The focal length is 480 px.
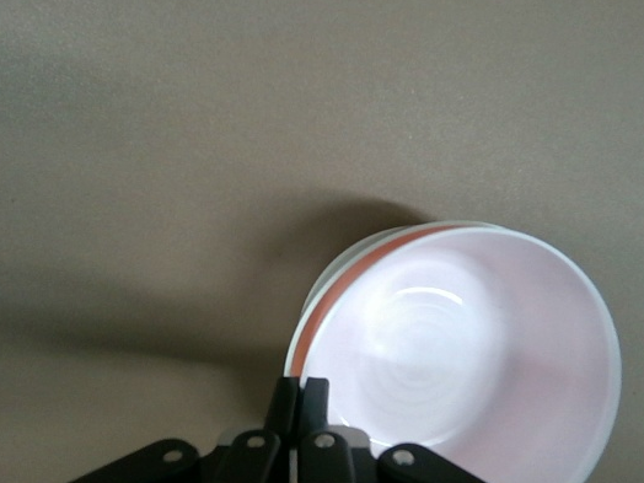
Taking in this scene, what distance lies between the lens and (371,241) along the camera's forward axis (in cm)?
19.7

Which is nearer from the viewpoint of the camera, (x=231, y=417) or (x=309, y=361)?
(x=309, y=361)

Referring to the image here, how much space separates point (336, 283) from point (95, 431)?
0.122 metres

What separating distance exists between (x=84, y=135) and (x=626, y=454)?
1.004ft

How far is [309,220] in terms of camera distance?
19.5 centimetres

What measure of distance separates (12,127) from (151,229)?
58 millimetres

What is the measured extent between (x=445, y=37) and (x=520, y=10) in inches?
1.35

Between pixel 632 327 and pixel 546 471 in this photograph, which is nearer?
pixel 546 471

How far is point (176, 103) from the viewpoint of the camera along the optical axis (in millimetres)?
177

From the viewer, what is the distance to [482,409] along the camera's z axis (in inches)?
8.07

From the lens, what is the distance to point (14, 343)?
18.5 cm

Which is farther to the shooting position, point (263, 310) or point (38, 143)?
point (263, 310)

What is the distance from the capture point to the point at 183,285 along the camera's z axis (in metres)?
0.192

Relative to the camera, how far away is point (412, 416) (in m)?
0.206

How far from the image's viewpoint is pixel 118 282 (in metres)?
0.187

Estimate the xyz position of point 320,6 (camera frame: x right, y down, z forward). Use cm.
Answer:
(-0.1, -8.8, 17.8)

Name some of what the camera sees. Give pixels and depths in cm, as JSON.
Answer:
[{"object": "pink bowl", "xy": [476, 363], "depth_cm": 20.5}, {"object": "white bowl", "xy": [350, 261], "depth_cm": 17.5}]

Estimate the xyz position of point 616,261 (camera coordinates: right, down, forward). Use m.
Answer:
(0.142, 0.010, 0.225)
